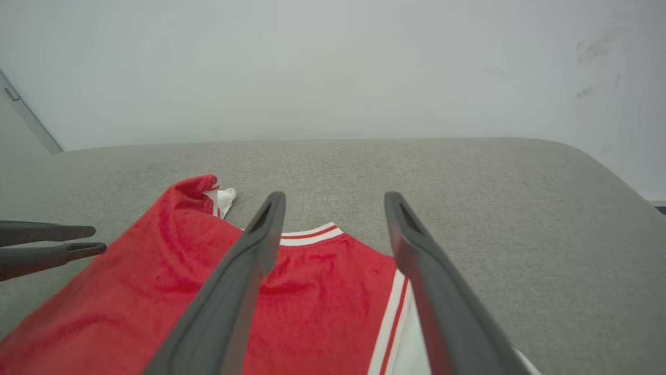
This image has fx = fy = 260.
How far is pixel (385, 49) from the plain white wall at pixel (333, 63)?
Approximately 4.2 in
Which of pixel (485, 170) and pixel (284, 344) is the camera farther from?
Pixel (485, 170)
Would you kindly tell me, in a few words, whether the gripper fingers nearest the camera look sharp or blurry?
Somewhat blurry
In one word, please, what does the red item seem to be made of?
Fabric
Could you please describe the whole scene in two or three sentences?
A red garment with white striped trim lies spread on a grey surface in front of a pale wall. Two dark gripper fingers reach in from the bottom of the view, and another pair of dark, slender fingers enters from the left.
Estimate the camera's range to pixel (389, 27).
Approximately 18.6 in
